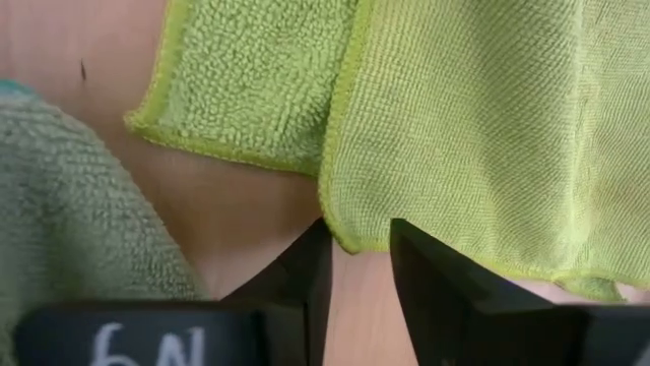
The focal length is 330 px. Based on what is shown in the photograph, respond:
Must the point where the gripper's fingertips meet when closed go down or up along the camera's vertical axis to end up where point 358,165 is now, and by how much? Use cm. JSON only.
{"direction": "up", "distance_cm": 2.4}

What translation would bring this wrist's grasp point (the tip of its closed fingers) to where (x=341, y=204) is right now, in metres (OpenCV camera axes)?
(-0.005, -0.011, -0.001)

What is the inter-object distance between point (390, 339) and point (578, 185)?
0.368ft

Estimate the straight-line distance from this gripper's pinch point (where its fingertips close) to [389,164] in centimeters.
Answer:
2.7

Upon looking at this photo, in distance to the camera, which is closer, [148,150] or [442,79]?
[148,150]

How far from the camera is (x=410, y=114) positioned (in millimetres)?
111

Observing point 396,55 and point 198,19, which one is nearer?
point 198,19

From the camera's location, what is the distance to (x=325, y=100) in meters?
0.100

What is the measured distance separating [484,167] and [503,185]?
1.2 centimetres

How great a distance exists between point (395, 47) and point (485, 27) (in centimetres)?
3.5

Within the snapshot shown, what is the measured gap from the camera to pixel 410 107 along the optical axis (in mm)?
110

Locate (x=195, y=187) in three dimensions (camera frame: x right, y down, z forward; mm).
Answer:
(-36, 2, 91)

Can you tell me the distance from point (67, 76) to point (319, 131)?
0.209 feet

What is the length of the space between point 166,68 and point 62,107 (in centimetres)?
2.4

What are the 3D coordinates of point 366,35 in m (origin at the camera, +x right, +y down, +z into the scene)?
(0.013, -0.044, 0.100)

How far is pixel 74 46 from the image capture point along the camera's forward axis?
2.82 inches

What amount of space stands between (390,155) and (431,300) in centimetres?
5.1

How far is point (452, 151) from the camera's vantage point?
0.123 metres

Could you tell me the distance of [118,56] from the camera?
76 mm

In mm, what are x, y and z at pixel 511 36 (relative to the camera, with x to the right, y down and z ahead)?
(64, -49, 110)

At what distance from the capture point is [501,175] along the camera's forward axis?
0.433 feet

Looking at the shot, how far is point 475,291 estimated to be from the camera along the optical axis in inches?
2.44

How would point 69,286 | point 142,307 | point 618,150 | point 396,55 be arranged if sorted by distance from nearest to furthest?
point 142,307
point 69,286
point 396,55
point 618,150

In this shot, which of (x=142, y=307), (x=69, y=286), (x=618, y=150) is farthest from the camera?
(x=618, y=150)

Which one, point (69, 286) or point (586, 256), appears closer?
point (69, 286)

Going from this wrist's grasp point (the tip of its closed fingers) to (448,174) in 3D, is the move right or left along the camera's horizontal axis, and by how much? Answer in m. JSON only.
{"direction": "right", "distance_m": 0.036}

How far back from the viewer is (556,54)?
0.111 metres
